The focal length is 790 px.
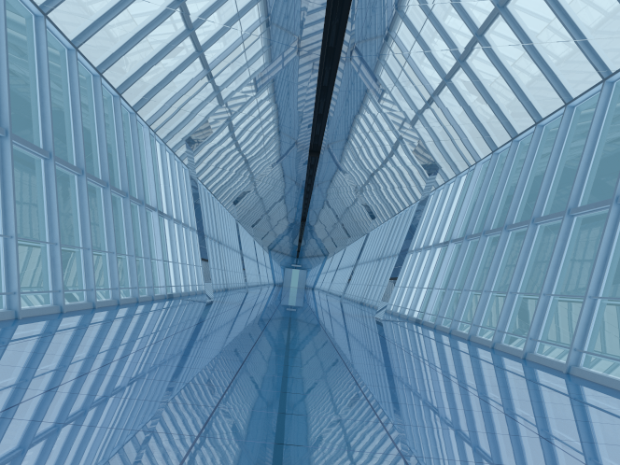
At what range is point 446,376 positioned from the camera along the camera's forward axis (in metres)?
8.69

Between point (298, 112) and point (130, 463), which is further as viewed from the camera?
point (298, 112)

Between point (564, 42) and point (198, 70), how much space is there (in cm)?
619

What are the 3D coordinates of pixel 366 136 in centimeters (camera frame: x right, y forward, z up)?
(117, 1669, 196)

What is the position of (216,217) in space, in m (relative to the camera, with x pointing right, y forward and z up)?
(-4.83, 42.75, 0.90)

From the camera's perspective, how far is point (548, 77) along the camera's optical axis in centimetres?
1237

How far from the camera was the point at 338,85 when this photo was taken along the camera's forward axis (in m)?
11.8

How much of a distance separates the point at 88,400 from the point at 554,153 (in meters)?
11.6

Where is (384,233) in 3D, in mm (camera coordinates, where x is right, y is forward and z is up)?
(3850, 42482, -10)

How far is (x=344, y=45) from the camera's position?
9.60m

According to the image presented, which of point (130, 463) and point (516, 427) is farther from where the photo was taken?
point (516, 427)

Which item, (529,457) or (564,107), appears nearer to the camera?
(529,457)

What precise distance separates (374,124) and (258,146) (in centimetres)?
529

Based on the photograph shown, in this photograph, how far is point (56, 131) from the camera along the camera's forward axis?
29.5 metres

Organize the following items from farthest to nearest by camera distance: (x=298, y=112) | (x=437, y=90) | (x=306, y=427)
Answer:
(x=298, y=112)
(x=437, y=90)
(x=306, y=427)

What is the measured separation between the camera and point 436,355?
11599mm

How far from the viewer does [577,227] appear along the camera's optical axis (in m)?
29.1

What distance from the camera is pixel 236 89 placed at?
13.9 metres

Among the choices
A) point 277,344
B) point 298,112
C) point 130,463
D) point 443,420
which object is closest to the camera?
point 130,463

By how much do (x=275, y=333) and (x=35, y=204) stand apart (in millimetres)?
17101

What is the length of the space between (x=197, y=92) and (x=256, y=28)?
582cm

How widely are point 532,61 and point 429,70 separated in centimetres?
153

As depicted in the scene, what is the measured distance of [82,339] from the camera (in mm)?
8810
